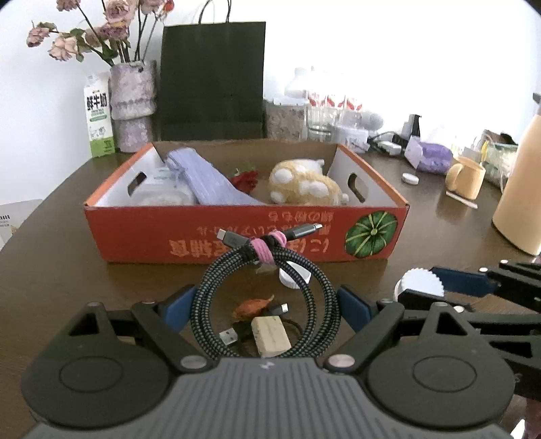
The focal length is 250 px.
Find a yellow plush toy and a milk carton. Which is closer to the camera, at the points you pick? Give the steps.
Yellow plush toy: at (304, 184), depth ≈ 32.0 cm
Milk carton: at (98, 122), depth ≈ 52.4 cm
Compare the depths: 32.0 < 52.4
Closer to the camera: yellow plush toy
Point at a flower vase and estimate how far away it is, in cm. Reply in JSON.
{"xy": [132, 101], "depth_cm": 50.0}
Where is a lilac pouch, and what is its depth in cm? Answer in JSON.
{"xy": [210, 179], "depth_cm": 27.5}
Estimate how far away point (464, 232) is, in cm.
33.4
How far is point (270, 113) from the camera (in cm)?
59.2
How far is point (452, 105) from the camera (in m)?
0.728
